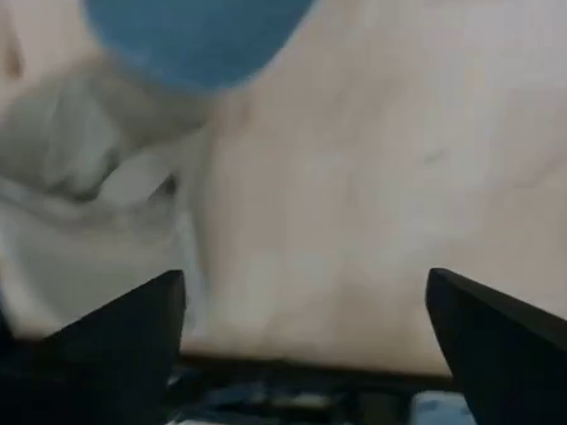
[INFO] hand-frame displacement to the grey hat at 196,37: Left by 5 cm, up by 7 cm and forward by 16 cm
